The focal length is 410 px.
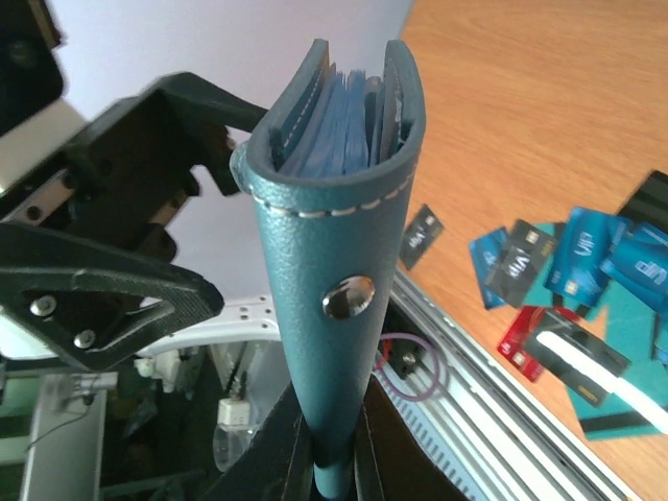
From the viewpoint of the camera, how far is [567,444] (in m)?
0.382

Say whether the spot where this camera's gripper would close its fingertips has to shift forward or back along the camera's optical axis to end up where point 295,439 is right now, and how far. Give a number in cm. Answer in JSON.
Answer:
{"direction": "back", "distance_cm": 3.1}

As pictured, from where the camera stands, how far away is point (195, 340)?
485mm

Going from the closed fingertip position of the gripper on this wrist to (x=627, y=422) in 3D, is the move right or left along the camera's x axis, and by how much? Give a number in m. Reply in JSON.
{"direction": "right", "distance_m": 0.251}

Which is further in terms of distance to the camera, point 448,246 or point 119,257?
point 448,246

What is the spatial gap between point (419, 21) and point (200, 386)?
3515 millimetres

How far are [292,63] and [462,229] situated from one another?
1.296ft

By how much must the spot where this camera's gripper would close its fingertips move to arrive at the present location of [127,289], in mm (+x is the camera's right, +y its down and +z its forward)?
(-67, -20, 37)

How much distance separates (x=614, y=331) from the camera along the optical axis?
35.9 cm

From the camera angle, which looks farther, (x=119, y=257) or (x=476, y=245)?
(x=476, y=245)

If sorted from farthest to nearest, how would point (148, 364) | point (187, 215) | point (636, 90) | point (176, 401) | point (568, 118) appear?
point (176, 401) → point (148, 364) → point (187, 215) → point (568, 118) → point (636, 90)

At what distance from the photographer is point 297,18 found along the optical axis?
0.639m

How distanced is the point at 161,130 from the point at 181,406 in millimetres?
4294

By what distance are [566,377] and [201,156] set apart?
38.1 cm

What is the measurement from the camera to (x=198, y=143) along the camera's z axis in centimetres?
20.7

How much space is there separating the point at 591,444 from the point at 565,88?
347 mm

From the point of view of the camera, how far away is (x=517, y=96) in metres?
0.466

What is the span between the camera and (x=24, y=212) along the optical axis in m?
0.155

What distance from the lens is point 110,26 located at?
541 millimetres

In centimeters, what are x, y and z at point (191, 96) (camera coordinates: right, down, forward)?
(-6.4, -7.0, 18.9)

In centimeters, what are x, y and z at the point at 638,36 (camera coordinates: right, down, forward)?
(28.0, -19.3, 37.0)

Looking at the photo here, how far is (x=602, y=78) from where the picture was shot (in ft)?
1.283

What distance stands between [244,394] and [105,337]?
87.6 centimetres

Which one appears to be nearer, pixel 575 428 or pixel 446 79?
pixel 575 428

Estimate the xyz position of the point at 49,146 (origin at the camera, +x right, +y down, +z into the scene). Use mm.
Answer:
(-125, -45, 180)

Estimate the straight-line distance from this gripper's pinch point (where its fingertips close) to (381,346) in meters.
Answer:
0.500

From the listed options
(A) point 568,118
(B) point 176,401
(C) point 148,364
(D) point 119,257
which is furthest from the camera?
(B) point 176,401
